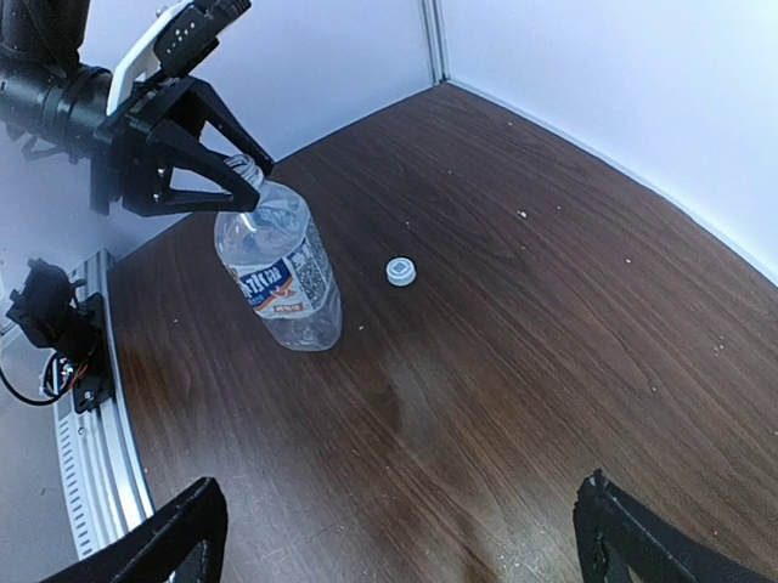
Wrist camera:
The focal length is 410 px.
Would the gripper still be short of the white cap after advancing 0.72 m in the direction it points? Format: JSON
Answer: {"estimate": false}
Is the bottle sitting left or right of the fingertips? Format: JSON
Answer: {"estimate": "left"}
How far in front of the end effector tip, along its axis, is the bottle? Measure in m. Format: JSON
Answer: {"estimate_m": 0.20}
